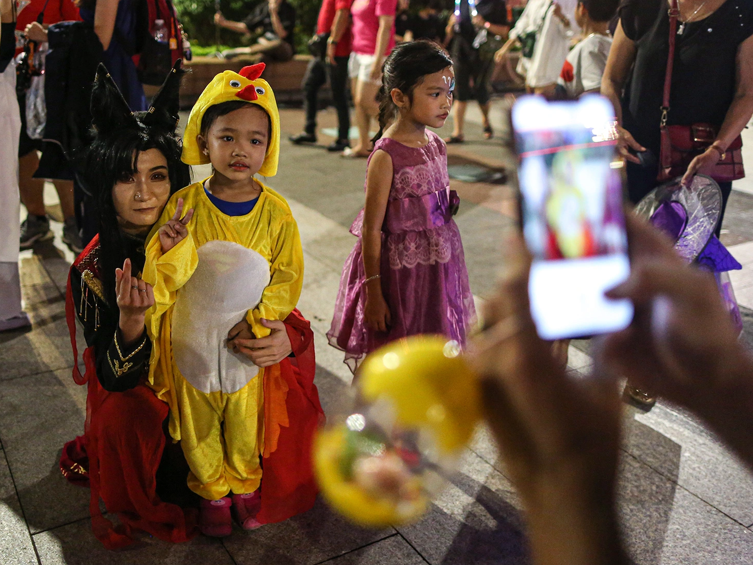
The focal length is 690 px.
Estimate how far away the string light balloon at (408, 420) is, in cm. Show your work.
Endpoints: (453, 341), (346, 517)
Physical size ≈ 22.5 cm
Apparent size = √((453 - 346)² + (517 - 341)²) = 206 px
Distance from the camera = focal length × physical size / apparent size = 690 × 22.5 / 206 = 75.4 cm
